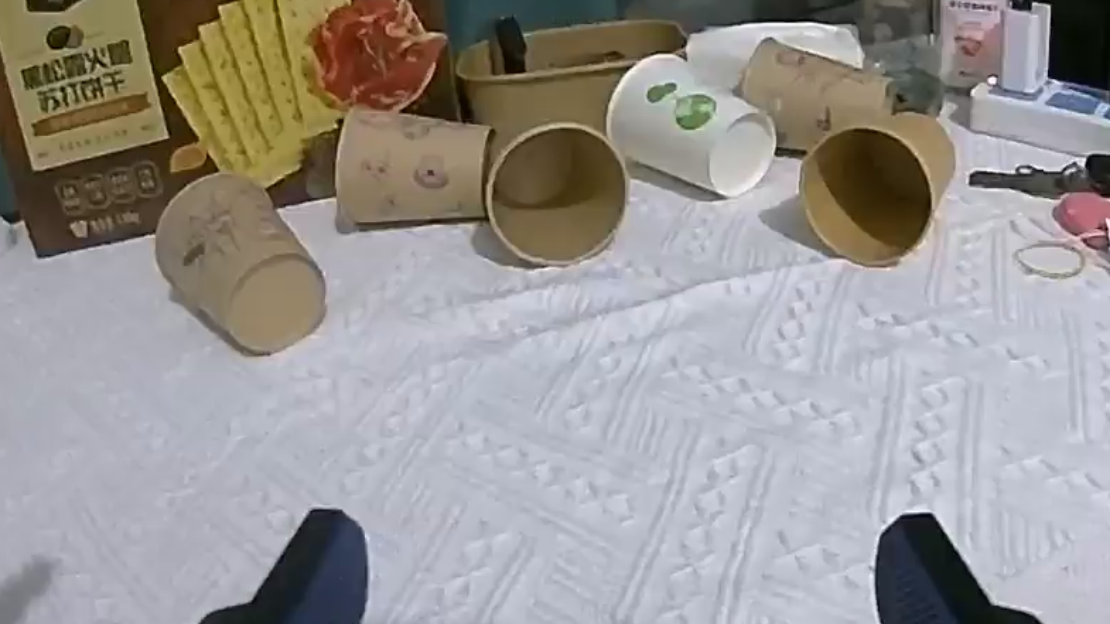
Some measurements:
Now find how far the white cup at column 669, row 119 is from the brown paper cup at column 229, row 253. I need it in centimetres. 25.3 cm
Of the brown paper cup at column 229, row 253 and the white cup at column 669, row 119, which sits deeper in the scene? The white cup
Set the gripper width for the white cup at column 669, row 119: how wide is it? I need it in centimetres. 6.0 cm
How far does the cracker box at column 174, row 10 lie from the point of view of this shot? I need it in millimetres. 481 mm
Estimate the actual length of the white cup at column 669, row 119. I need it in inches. 4.0 in
